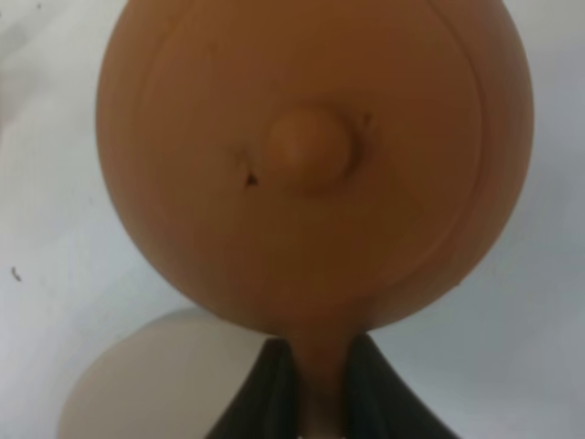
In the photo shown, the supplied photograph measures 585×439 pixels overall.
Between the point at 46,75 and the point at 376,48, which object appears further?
the point at 46,75

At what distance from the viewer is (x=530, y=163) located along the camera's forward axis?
0.626 feet

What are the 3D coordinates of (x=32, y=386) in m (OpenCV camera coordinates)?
(-0.095, 0.060, 0.204)

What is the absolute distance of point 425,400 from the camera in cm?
19.7

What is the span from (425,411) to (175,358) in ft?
0.430

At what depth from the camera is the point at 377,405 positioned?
3.41 inches

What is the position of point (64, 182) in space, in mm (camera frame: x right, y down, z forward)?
(-81, -14, 198)

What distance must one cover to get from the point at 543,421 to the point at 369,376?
0.435 ft

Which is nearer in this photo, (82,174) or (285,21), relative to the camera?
(285,21)

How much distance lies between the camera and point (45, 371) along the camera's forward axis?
204 millimetres

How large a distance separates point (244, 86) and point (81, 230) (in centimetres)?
10.5

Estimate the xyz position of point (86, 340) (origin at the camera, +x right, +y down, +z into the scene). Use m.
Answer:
(-0.074, 0.043, 0.202)

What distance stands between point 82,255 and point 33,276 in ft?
0.065

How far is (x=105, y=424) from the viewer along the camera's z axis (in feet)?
0.661

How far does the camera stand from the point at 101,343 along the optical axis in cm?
20.2

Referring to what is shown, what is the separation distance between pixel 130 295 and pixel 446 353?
11.5 cm

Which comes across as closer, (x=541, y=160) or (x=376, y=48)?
(x=376, y=48)

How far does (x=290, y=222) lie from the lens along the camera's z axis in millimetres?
126

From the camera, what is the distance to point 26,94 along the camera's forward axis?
0.197m

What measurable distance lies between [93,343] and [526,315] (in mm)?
155

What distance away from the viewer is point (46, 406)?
0.671 feet
